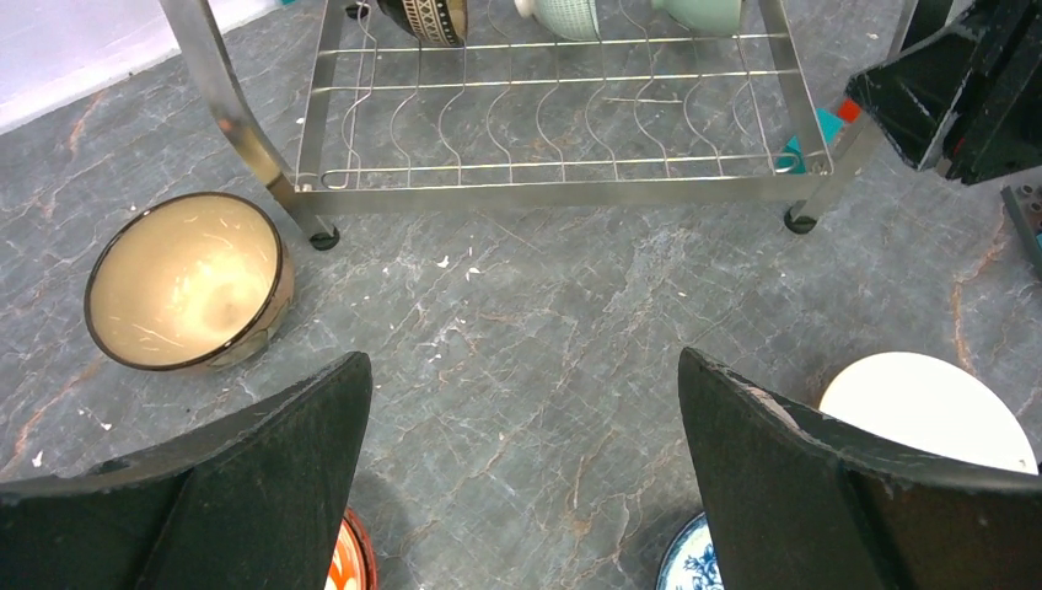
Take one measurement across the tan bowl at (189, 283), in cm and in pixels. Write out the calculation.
Actual size ≈ 13.4 cm
Edges: (87, 282), (293, 282)
Apparent size = 293 − 87 = 206 px
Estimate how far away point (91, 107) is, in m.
0.495
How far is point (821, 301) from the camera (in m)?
0.392
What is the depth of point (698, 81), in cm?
47.9
